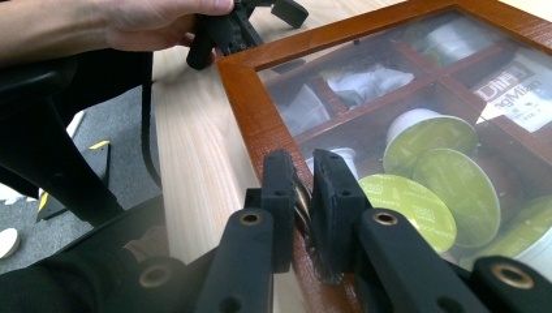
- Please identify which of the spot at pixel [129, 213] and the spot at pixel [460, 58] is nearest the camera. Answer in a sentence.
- The spot at pixel [460, 58] is closer.
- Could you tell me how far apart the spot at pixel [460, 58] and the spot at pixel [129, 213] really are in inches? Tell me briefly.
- Estimated: 17.8in.
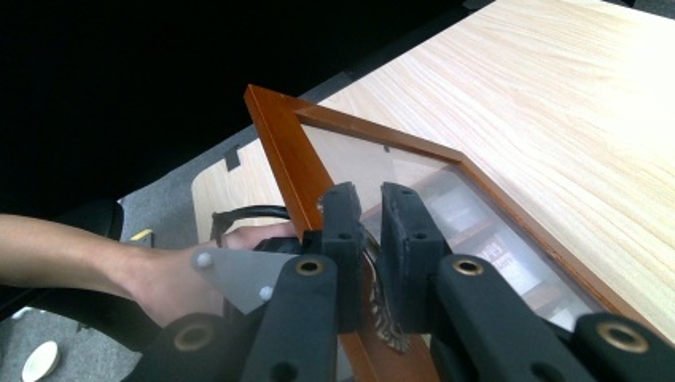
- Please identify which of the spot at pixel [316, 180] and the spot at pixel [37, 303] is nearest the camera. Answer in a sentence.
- The spot at pixel [316, 180] is closer.
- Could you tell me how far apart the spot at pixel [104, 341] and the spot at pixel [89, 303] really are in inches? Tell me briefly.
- Estimated: 44.1in.
